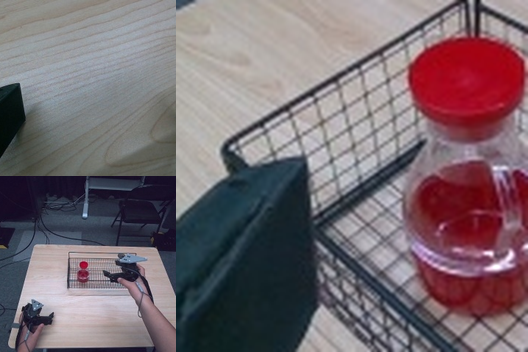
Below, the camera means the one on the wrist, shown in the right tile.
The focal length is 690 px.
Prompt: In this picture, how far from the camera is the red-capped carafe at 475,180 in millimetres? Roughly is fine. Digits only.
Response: 256

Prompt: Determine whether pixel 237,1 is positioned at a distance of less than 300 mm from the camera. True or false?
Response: false

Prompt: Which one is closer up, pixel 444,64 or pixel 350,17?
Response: pixel 444,64

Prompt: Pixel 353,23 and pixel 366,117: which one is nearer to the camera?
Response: pixel 366,117

